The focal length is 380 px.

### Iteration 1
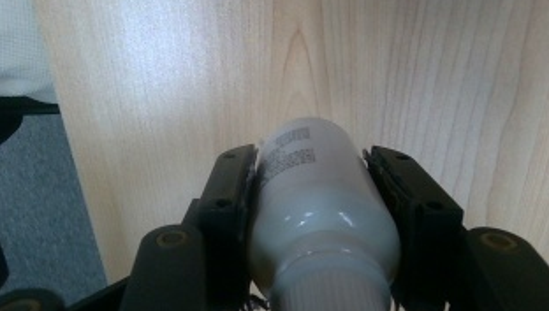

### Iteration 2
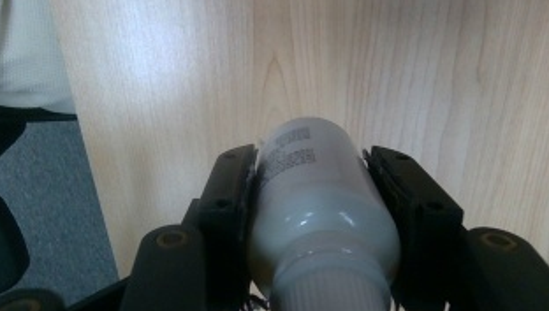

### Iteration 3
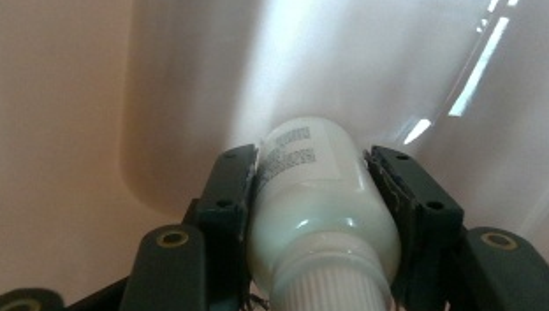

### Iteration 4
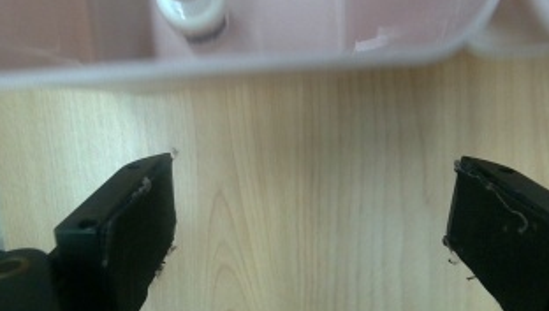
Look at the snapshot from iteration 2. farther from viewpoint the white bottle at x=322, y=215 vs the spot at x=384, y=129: The spot at x=384, y=129.
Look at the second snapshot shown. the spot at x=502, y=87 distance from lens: 0.24 m.
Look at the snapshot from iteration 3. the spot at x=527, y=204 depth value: 0.13 m.
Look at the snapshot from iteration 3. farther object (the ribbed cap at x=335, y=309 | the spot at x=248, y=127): The spot at x=248, y=127.
